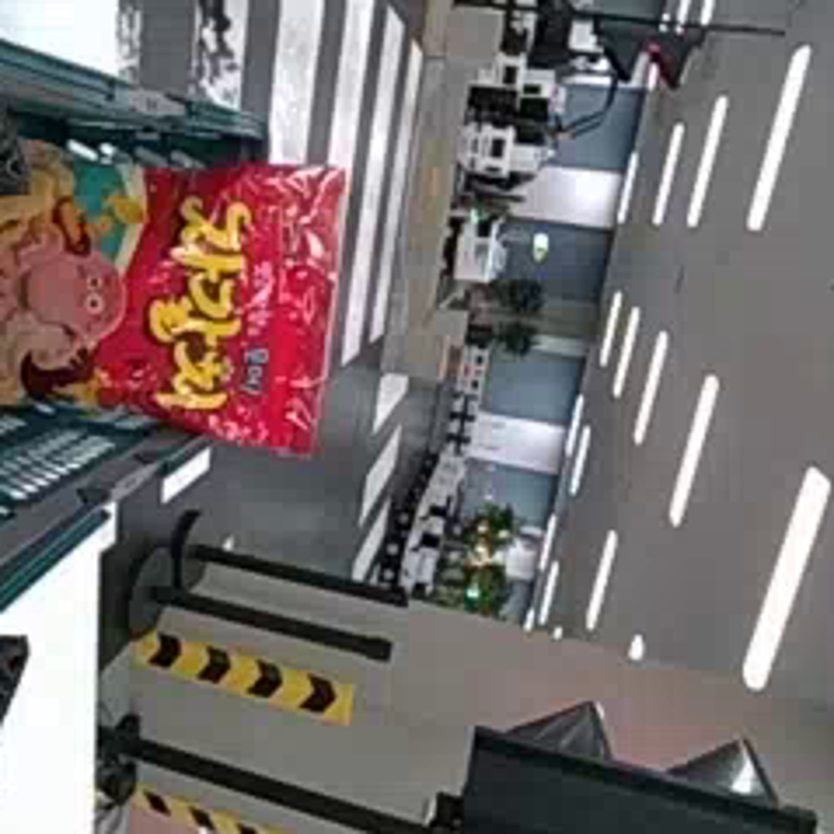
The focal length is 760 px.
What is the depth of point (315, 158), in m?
3.644
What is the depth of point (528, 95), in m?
8.903
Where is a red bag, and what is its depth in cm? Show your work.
Location: (148, 277)
Edge pixels: (134, 407), (159, 171)
Size in the image = √((159 - 134)² + (407 - 171)²) = 237 px
Real size ≈ 14.1 cm
Depth = focal length · real size / size in the image = 760 · 14.1 / 237 = 45.2 cm
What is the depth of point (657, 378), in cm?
794.7
